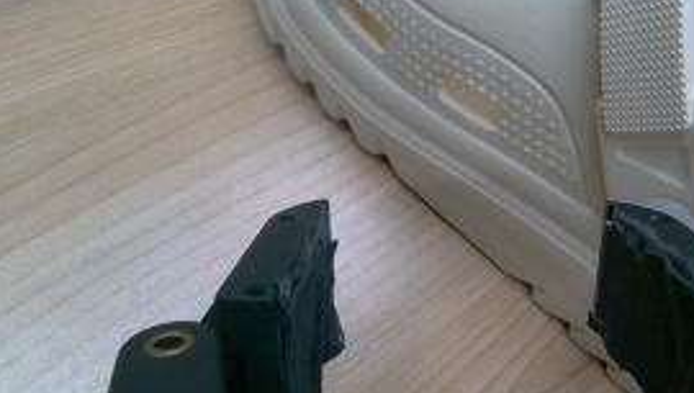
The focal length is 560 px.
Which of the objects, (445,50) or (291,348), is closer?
(291,348)

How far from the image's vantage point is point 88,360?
0.445ft

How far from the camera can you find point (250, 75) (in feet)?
0.591

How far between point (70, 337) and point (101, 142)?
0.177ft

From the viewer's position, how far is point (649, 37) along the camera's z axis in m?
0.102

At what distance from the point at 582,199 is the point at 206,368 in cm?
9.8

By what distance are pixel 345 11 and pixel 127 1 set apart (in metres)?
0.074

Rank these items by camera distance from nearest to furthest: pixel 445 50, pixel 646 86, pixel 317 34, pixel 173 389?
1. pixel 173 389
2. pixel 646 86
3. pixel 445 50
4. pixel 317 34

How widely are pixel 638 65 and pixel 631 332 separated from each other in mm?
53

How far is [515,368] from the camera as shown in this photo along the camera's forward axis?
150 mm

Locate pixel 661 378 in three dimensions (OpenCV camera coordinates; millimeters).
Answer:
(46, 26, 74)

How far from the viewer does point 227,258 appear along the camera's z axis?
5.98 inches

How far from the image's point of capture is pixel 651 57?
10.2 cm

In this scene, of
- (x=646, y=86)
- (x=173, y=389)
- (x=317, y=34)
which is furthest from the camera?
(x=317, y=34)

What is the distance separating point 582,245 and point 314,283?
0.254ft

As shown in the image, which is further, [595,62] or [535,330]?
[535,330]

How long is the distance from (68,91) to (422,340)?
0.397 ft

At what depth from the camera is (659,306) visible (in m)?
0.075

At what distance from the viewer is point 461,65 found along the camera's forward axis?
136 millimetres

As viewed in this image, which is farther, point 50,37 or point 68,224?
point 50,37

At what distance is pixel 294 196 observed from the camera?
6.45 inches

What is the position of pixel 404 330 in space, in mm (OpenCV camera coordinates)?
(16, 37, 150)

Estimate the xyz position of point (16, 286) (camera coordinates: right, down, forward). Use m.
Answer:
(-0.078, 0.022, 0.141)
